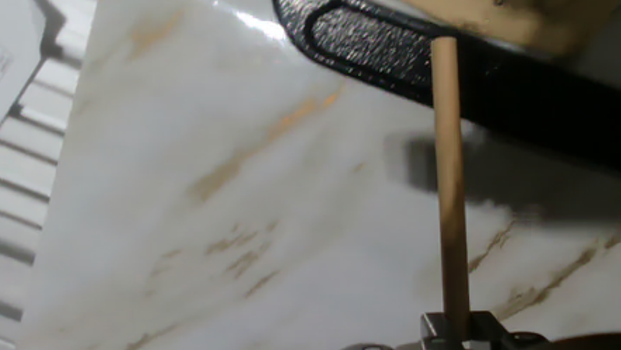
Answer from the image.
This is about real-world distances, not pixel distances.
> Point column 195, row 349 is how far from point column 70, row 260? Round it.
10 cm
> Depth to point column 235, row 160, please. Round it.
42 cm
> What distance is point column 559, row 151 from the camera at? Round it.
39 cm
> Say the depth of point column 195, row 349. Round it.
45 cm
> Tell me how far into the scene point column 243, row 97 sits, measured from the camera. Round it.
40 cm
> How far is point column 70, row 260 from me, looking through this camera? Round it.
44 cm
